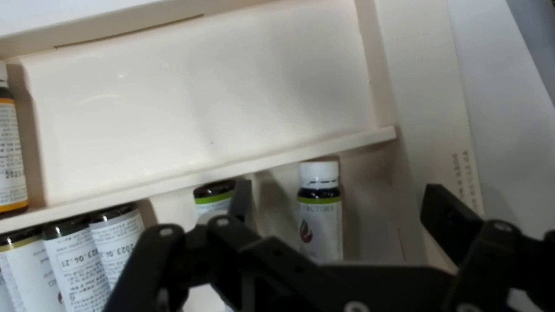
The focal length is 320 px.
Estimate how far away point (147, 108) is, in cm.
17.9
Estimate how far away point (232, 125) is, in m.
0.182
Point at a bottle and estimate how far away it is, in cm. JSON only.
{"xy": [321, 225], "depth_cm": 17.4}
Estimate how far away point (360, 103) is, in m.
0.183
